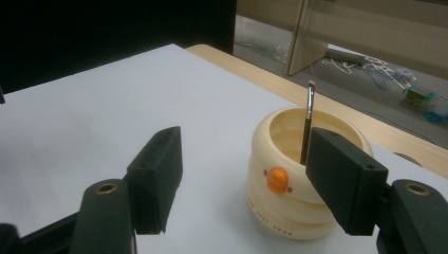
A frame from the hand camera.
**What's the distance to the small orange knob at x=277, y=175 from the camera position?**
The small orange knob at x=277, y=175 sits about 174 mm away.

